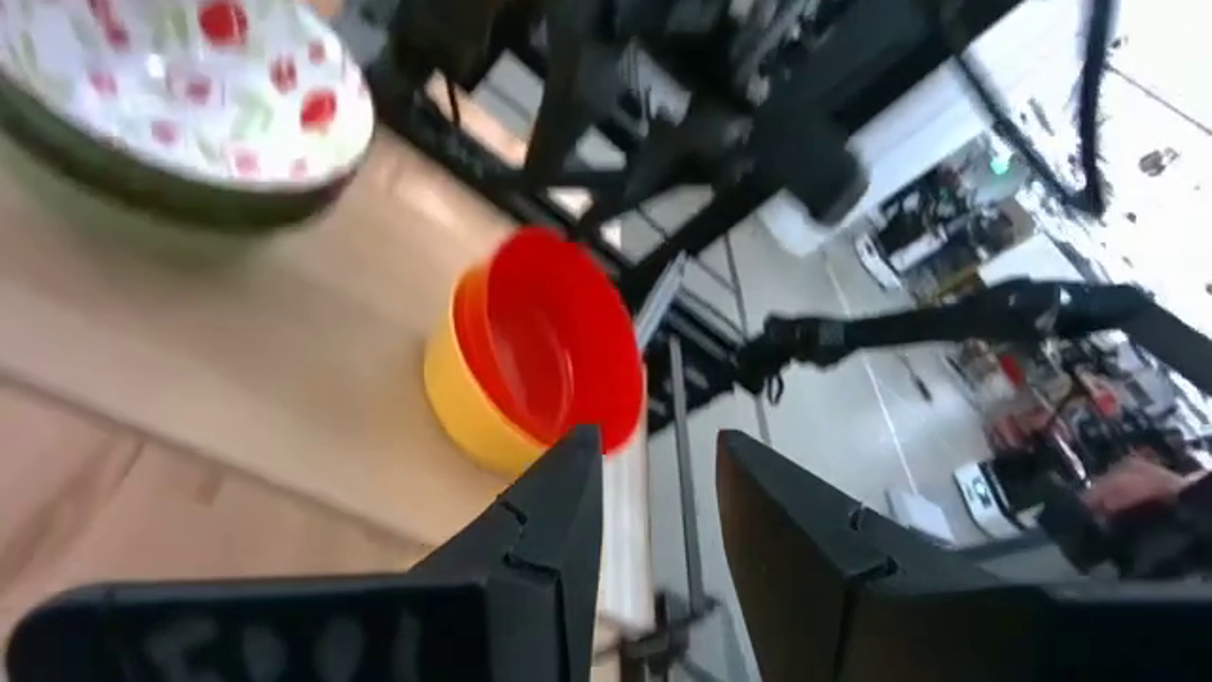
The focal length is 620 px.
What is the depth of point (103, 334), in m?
0.214
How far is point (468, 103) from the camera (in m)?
0.799
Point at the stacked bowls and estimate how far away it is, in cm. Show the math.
Location: (550, 360)
Endpoints: (426, 362), (634, 331)
Size in the image = sqrt((634 - 426)**2 + (362 - 331)**2) = 210 px
Actual size ~ 11.4 cm
Distance from the camera = focal length * actual size / size in the image = 620 * 11.4 / 210 = 33.7 cm
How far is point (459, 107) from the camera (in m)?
0.776
